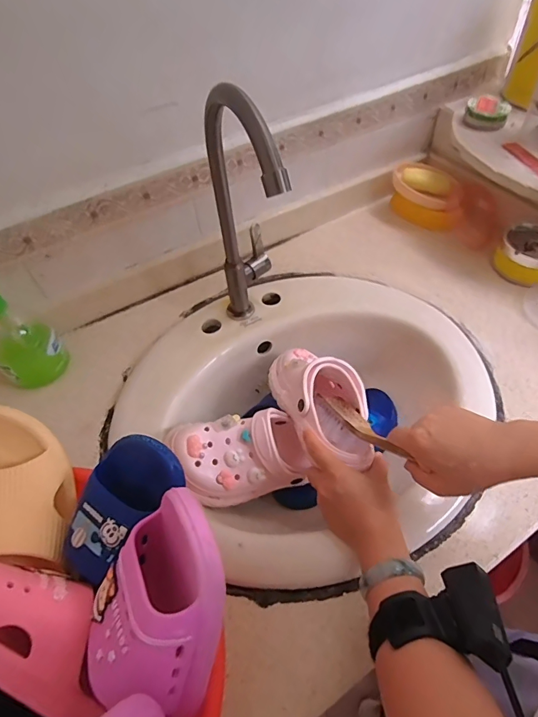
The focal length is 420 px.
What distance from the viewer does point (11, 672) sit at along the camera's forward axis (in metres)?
0.266

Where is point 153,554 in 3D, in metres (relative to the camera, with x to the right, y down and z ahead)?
(-0.086, 0.147, 0.310)

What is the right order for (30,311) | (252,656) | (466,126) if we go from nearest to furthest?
(252,656)
(30,311)
(466,126)

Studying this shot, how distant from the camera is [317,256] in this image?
2.431 feet

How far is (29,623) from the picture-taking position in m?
0.278

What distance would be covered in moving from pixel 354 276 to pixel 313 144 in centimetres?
22.5

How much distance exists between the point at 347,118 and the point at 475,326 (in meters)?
0.402

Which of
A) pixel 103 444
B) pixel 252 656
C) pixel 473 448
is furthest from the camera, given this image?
pixel 103 444

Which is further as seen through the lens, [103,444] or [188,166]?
[188,166]

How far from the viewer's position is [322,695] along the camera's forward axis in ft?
1.175

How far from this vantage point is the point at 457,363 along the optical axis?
566 mm

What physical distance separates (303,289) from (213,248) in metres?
0.161

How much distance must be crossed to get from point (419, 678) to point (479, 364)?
41.5cm

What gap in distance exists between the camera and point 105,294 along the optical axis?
67.5 centimetres

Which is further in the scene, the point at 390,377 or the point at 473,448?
the point at 390,377

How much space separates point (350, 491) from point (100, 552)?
22.7 centimetres

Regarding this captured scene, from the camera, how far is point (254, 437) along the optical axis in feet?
1.565

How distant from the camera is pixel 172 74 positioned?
0.567 meters

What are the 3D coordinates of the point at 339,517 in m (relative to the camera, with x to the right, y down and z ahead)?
(0.071, 0.160, 0.410)

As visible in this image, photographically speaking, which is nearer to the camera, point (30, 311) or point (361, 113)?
point (30, 311)

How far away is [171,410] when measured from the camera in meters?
0.549

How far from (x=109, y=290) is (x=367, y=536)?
1.718ft

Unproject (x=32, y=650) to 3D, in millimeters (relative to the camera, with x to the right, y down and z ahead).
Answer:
(-156, 194, 275)
